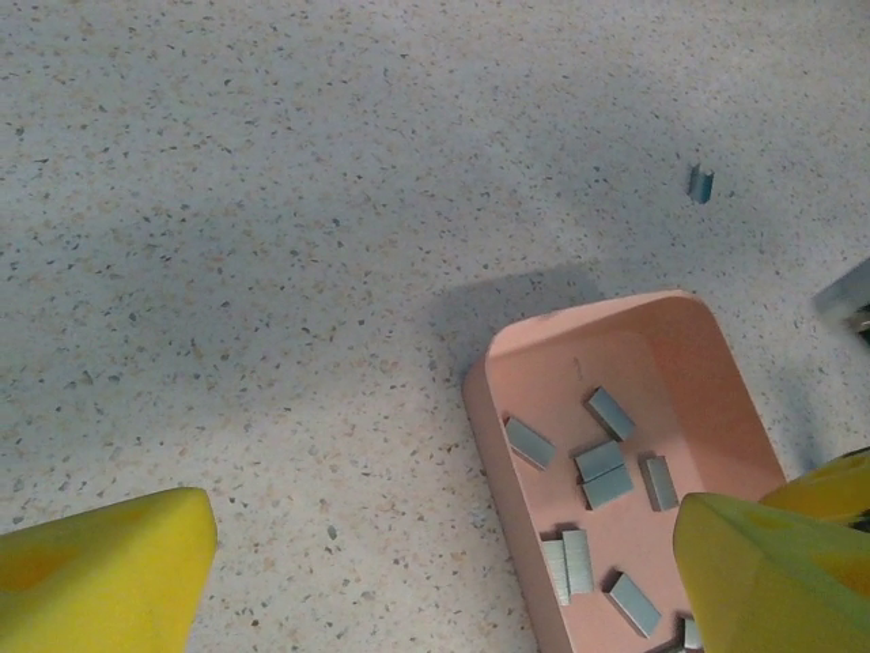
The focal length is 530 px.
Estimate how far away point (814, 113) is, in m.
0.43
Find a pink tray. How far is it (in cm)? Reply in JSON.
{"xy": [654, 347], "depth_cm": 29.1}
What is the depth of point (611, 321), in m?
0.28
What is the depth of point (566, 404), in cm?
26.5
